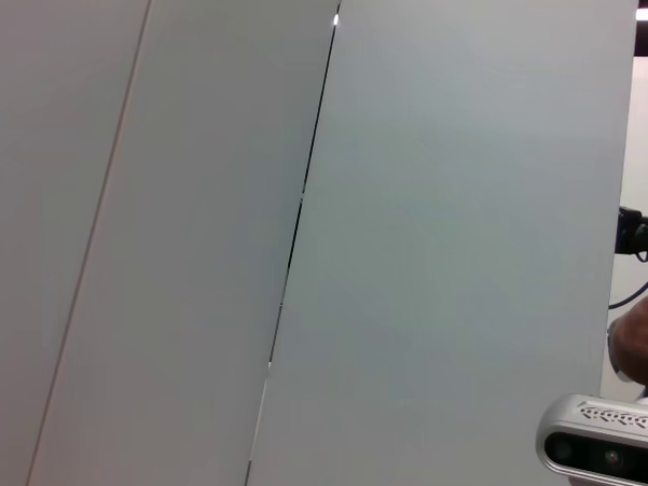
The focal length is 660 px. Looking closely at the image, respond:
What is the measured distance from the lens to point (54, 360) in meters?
0.478

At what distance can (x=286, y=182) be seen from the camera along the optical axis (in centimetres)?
84.1

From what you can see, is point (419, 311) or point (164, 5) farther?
point (419, 311)

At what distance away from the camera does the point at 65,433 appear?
49.8cm

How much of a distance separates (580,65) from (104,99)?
0.618 meters

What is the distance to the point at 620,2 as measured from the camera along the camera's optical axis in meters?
0.855

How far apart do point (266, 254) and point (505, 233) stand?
29.9 centimetres

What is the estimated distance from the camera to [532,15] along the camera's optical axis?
880 mm

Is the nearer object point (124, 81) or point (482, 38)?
point (124, 81)

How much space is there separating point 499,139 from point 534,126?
44 millimetres

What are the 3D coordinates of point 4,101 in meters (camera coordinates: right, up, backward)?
(-0.198, 0.088, -0.408)

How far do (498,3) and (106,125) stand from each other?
0.607m

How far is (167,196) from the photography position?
23.19 inches

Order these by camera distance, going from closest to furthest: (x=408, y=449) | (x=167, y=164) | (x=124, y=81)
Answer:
1. (x=124, y=81)
2. (x=167, y=164)
3. (x=408, y=449)

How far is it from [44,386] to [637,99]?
2.985 m

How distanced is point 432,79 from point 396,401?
429mm

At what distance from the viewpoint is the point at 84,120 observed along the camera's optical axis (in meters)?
0.477

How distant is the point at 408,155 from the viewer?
0.881m

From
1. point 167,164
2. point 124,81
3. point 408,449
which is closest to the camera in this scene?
point 124,81

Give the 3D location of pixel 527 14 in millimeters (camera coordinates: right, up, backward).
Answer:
(268, 302, -881)

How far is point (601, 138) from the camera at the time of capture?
0.827 m

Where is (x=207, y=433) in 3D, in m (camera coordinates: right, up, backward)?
(-0.129, -0.212, -0.727)

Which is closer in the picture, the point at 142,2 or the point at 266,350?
the point at 142,2
